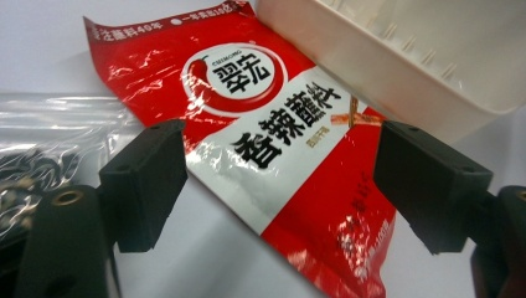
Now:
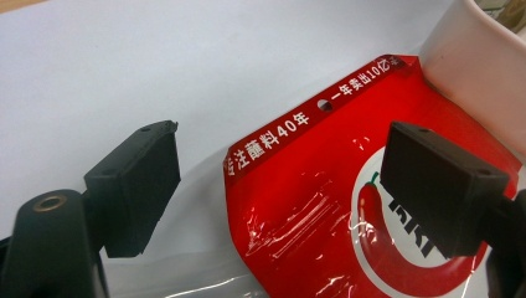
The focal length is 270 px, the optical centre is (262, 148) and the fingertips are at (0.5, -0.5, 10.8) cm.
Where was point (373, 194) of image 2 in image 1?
[202, 64]
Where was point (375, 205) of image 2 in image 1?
[202, 69]
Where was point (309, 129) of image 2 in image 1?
[162, 31]
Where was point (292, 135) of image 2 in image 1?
[148, 32]
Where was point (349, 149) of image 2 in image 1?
[189, 43]
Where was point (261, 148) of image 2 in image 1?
[123, 35]
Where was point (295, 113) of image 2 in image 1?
[153, 22]
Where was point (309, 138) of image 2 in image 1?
[161, 35]
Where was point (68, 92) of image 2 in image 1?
out of view
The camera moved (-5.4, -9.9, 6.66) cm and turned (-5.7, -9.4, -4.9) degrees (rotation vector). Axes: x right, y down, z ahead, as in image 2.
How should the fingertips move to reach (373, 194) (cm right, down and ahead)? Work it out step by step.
Match in image 1: (202, 64)
Lens distortion: small
Corrected for the turn = (202, 64) rotated by (5.7, 9.4, 4.9) degrees = (254, 33)
Shift in y = 33 − 194 = -161 px
Pixels from centre = 33 − 148 = -115 px
Depth = (focal length × move down − pixels from centre × move ahead) / shift = (270 × (-9.9) − (-115) × 6.66) / (-161) = (-2673 − (-765.9)) / (-161) = -1907.1 / (-161) = 11.8 cm
Right of the camera = (x − centre x) × depth / focal length = (373 − 262) × 11.8 / 270 = 4.9 cm
Down from the camera = (y − centre y) × depth / focal length = (194 − 148) × 11.8 / 270 = 2.0 cm
From the fingertips = (right, down, depth) − fingertips = (4.9, 2.0, 11.8) − (0.5, -0.5, 10.8) = (4.4, 2.5, 1.0) cm
Between the fingers? no
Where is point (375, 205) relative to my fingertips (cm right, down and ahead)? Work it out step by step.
Match in image 1: (202, 69)
Lens distortion: small
Corrected for the turn = (202, 69) rotated by (5.7, 9.4, 4.9) degrees = (254, 38)
Shift in y = 38 − 205 = -167 px
Pixels from centre = 38 − 148 = -110 px
Depth = (focal length × move down − pixels from centre × move ahead) / shift = (270 × (-9.9) − (-110) × 6.66) / (-167) = (-2673 − (-732.6)) / (-167) = -1940.4 / (-167) = 11.6 cm
Right of the camera = (x − centre x) × depth / focal length = (375 − 262) × 11.6 / 270 = 4.9 cm
Down from the camera = (y − centre y) × depth / focal length = (205 − 148) × 11.6 / 270 = 2.4 cm
From the fingertips = (right, down, depth) − fingertips = (4.9, 2.4, 11.6) − (0.5, -0.5, 10.8) = (4.4, 2.9, 0.8) cm
Between the fingers? no
